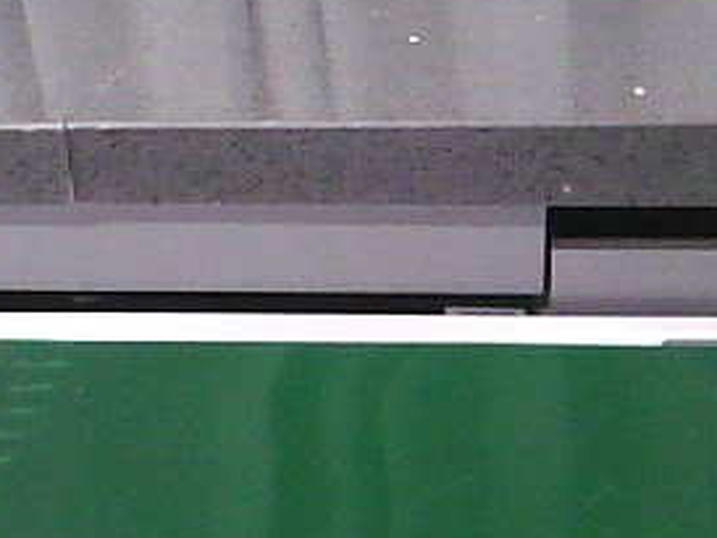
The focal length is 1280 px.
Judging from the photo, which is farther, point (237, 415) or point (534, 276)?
point (534, 276)

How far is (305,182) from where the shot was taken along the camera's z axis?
0.586m

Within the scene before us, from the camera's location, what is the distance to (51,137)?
0.589 metres

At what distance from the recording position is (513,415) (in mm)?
384

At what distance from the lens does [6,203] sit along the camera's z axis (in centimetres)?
60.4

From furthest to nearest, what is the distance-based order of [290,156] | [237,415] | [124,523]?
[290,156] > [237,415] > [124,523]

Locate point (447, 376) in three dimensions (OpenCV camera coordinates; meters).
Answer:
(0.029, 0.034, 0.408)

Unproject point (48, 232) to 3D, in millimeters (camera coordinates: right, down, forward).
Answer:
(-148, -17, 618)

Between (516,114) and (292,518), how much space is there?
0.289 metres

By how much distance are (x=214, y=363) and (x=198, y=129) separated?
183 mm

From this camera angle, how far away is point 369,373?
413mm

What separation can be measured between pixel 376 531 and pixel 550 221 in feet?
0.951

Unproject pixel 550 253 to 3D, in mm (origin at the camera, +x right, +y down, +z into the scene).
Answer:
(89, -7, 599)

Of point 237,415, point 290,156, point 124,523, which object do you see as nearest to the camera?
point 124,523

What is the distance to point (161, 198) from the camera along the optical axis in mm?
596

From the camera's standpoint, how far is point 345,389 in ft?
1.323

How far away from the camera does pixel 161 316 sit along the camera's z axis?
0.626m

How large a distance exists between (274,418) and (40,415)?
7.4cm

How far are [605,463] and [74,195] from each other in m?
0.327

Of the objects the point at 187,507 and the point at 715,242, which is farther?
the point at 715,242

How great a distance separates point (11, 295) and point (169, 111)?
124 mm

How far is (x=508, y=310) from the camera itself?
0.615 meters

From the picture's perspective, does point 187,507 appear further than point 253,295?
No
